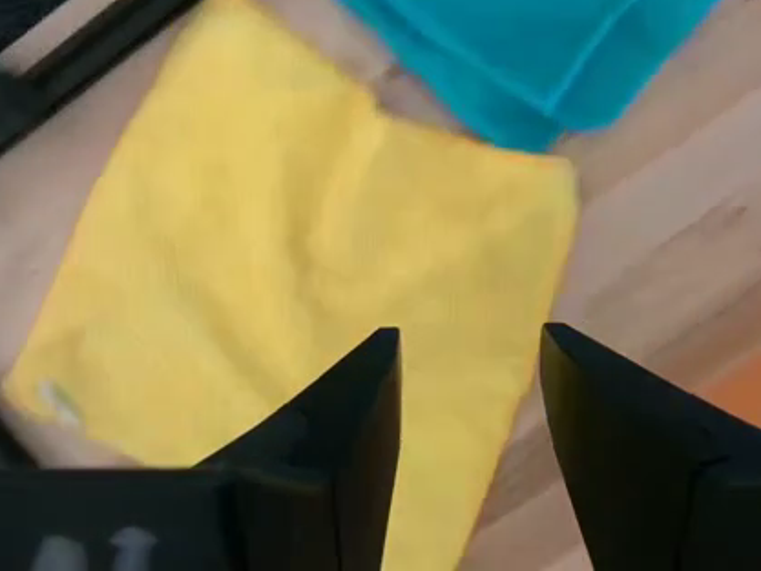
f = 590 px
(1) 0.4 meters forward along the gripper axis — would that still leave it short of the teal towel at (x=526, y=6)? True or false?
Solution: false
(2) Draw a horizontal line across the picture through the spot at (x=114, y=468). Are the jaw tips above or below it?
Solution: above
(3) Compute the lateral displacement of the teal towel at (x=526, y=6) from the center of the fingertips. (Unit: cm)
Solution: right 5.1 centimeters
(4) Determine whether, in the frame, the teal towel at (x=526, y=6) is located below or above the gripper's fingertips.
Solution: above
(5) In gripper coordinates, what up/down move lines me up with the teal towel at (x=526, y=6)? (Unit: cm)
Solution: up 7.0 centimeters
